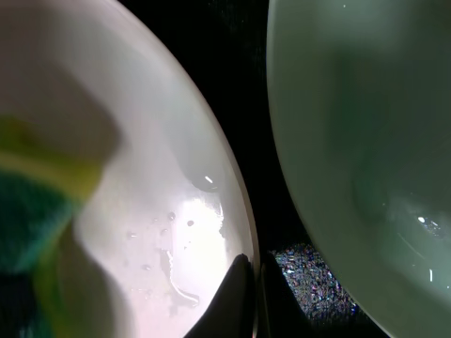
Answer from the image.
Q1. Move the end effector until it points at the white plate at pixel <168, 189> — how far in each direction, sideways and vertical?
A1. Adjust 2.7 centimeters to the left and 2.2 centimeters up.

Q2. Please report the distance between the lens and the white plate at pixel <168, 189>.
A2. I'd say 10.2 centimeters.

